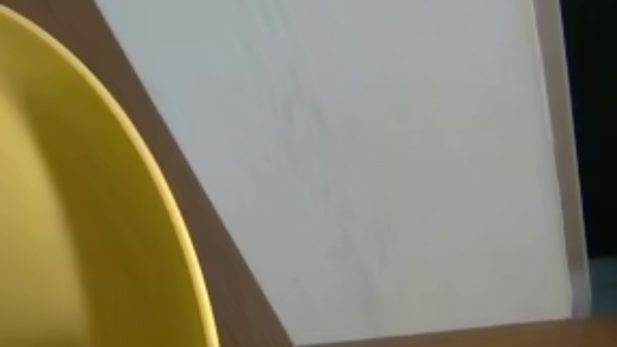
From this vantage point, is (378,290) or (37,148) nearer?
(37,148)

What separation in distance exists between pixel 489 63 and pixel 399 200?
0.605ft

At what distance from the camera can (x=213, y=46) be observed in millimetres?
633

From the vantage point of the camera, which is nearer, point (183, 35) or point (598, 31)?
point (183, 35)

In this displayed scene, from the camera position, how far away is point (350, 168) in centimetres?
73.3

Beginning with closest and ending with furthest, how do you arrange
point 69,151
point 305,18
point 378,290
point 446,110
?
point 69,151
point 305,18
point 446,110
point 378,290

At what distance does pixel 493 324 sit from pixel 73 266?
2.737ft

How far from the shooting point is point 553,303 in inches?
34.12

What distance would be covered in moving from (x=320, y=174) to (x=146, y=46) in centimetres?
22.8

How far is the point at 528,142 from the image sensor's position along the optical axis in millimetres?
709

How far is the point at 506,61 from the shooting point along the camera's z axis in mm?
644

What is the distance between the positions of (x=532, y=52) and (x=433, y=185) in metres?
0.173

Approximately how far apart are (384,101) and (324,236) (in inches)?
7.91

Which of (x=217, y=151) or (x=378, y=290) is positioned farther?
(x=378, y=290)

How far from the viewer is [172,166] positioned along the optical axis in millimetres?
700

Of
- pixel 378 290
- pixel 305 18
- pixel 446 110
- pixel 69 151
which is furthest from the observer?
pixel 378 290

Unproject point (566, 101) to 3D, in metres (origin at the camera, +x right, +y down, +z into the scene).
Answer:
(0.233, -0.065, 0.672)

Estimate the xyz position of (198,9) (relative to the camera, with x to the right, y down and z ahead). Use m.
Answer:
(-0.098, -0.144, 0.608)

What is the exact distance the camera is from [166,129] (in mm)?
701

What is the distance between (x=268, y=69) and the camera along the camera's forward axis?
0.650 meters

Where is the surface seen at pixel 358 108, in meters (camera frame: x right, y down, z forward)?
(0.046, -0.062, 0.679)

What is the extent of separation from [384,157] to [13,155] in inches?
23.85

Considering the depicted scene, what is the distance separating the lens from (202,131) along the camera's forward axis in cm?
70.6
